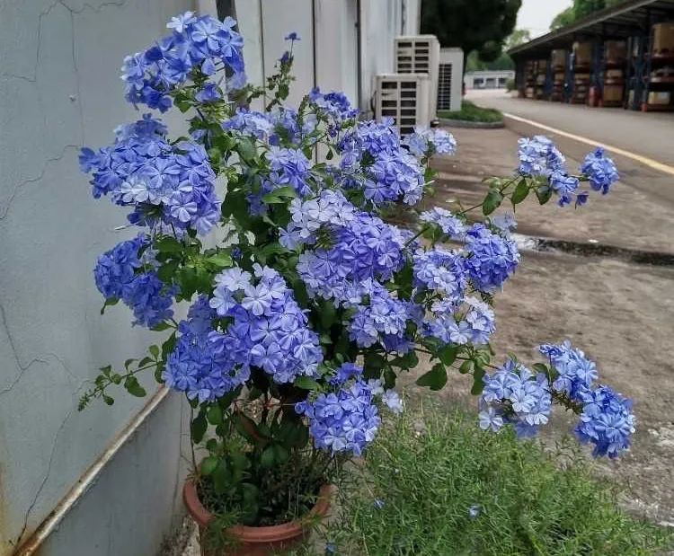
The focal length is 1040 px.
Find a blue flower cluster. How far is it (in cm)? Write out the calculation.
Pixel: (155, 177)
Edges: (84, 148), (218, 211)
Apparent size = √((218 - 84)² + (211 - 148)²) = 148 px
True size ≈ 25.1 cm
Depth = focal length · true size / apparent size = 1040 · 25.1 / 148 = 176.4 cm
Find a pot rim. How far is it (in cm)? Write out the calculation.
Pixel: (260, 530)
Edges: (188, 510), (323, 516)
Apparent size = √((323 - 188)² + (516 - 510)²) = 135 px
True size ≈ 25.3 cm
Depth = focal length · true size / apparent size = 1040 · 25.3 / 135 = 194.9 cm
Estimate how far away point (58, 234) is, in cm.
185.4
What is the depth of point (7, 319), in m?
1.780
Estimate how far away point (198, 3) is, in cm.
216.2
